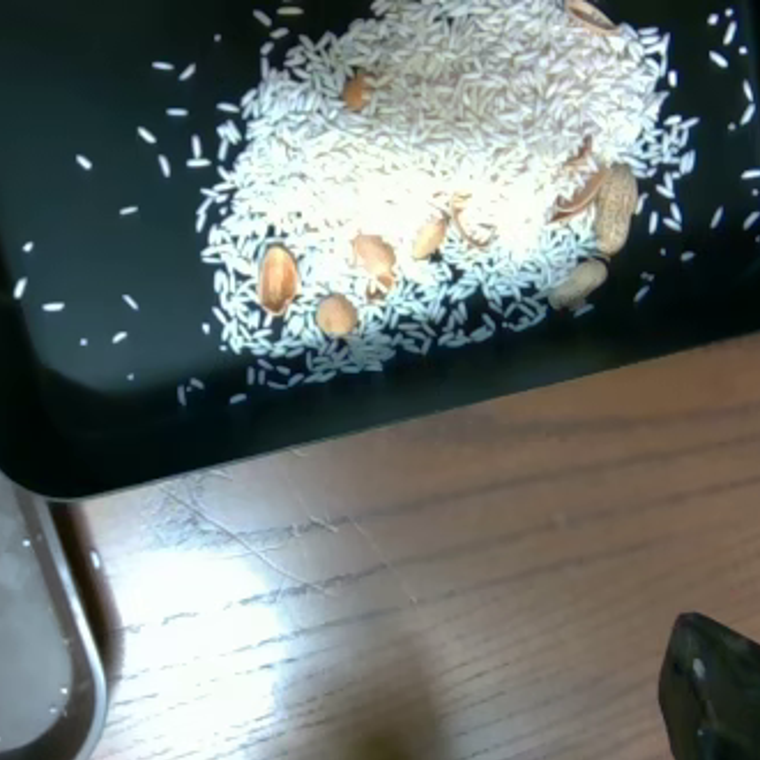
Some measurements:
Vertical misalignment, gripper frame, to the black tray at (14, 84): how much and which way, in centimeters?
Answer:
up by 6.8
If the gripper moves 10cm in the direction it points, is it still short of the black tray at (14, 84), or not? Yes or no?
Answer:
yes
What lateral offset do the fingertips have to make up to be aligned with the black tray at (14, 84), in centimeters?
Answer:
left by 8.4
